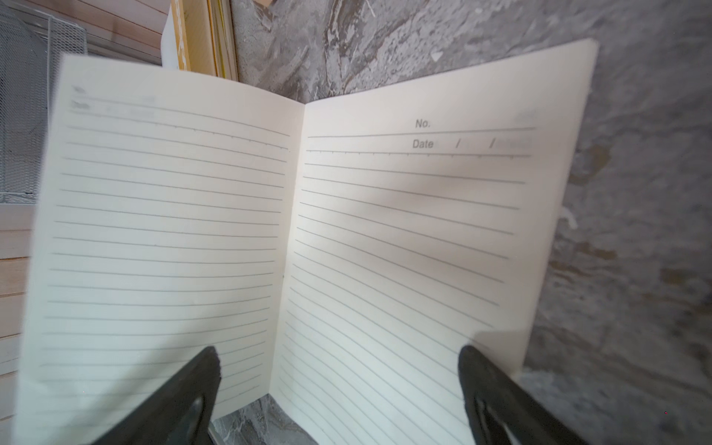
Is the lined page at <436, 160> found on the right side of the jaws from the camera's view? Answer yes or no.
Yes
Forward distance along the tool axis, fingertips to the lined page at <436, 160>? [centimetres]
Around 4.3 cm
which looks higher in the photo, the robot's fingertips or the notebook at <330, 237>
The notebook at <330, 237>
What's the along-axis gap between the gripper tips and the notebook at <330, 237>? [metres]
Around 0.073 m
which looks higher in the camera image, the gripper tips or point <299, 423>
The gripper tips
